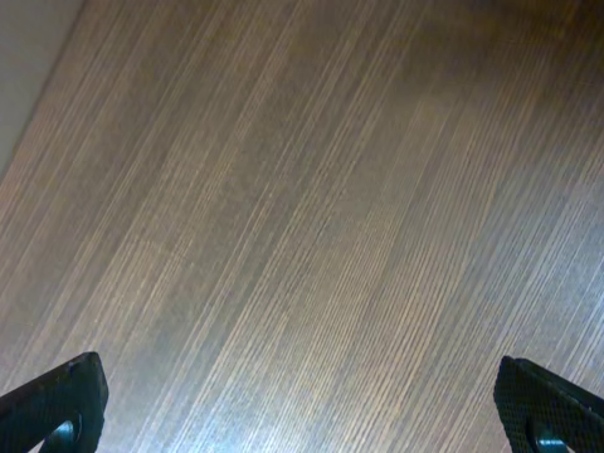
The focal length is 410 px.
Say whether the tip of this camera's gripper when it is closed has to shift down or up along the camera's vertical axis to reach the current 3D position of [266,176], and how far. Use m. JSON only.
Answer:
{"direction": "up", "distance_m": 0.074}

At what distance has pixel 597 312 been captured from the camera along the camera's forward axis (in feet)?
0.90

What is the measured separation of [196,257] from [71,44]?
0.23 metres

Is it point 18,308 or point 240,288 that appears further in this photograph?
point 18,308

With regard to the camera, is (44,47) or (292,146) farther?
(44,47)

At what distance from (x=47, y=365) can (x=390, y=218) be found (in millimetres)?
307

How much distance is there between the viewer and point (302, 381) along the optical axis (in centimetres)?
30.4

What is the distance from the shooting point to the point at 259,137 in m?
0.33

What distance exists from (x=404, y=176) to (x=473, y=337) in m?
0.13

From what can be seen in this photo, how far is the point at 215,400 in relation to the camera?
314 millimetres

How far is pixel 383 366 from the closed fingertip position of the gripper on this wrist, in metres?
0.22

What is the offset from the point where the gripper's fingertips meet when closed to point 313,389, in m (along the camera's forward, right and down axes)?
(0.207, 0.007, 0.086)

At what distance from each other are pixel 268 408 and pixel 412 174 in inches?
8.13

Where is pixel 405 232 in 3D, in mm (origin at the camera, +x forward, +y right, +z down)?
(302, 77, 4)

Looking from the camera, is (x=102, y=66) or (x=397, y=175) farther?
(x=102, y=66)

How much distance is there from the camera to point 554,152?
0.952 ft

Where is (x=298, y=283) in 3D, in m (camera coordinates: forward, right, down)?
(0.313, -0.002, 0.044)

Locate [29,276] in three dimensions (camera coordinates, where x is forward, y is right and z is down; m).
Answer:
(0.354, -0.234, 0.043)

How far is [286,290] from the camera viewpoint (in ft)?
1.03

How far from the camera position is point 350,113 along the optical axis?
32.0 cm

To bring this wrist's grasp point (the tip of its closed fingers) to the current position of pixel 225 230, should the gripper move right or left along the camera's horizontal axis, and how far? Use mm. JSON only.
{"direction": "left", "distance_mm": 62}

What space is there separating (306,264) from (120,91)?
0.22 meters

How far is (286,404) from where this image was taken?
0.998ft

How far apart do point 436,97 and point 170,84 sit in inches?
8.67

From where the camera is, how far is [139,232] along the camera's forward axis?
0.34 meters
